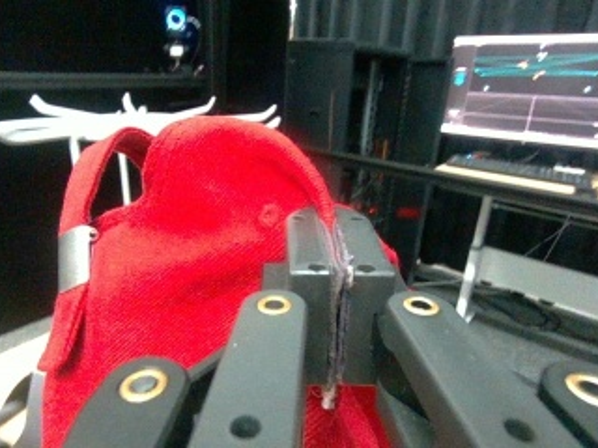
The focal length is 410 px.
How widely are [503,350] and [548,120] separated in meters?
0.923

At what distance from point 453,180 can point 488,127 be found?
0.528 metres

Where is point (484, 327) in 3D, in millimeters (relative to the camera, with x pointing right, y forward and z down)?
(831, 1846, 465)

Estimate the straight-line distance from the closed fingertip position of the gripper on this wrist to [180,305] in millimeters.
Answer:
48

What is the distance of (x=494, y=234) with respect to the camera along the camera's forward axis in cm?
199.1

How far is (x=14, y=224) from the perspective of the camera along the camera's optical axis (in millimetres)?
1202

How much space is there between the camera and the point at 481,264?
171.9cm

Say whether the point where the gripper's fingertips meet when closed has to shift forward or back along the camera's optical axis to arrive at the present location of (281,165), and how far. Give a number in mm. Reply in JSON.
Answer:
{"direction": "forward", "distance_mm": 19}

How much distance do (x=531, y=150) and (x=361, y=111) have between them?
946 mm

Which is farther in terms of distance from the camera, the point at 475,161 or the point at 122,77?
the point at 475,161

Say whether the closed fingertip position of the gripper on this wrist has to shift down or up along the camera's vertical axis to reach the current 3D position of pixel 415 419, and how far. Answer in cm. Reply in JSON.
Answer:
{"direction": "down", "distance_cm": 2.8}

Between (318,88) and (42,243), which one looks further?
(318,88)

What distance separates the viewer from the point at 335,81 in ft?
5.405

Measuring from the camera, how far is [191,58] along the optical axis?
1.465 metres

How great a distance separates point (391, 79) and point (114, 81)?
1449mm

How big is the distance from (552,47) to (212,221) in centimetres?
163.6

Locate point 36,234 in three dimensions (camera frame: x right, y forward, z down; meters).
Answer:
(-0.843, 1.265, 0.033)

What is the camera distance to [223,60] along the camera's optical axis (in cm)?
138.1

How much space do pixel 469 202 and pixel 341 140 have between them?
82.9cm

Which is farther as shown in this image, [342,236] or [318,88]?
[318,88]

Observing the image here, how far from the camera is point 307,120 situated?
1774 mm

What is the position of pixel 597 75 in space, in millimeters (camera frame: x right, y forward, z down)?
(958, 1334, -478)

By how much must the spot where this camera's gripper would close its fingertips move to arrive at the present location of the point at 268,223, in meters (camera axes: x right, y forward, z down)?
(-0.015, 0.022, -0.007)

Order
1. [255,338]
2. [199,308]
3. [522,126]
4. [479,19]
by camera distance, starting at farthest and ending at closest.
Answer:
1. [479,19]
2. [522,126]
3. [199,308]
4. [255,338]

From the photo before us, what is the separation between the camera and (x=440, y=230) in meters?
2.237

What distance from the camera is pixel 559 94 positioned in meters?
1.396

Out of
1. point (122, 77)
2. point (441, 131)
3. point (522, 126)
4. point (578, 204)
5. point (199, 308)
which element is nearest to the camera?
point (199, 308)
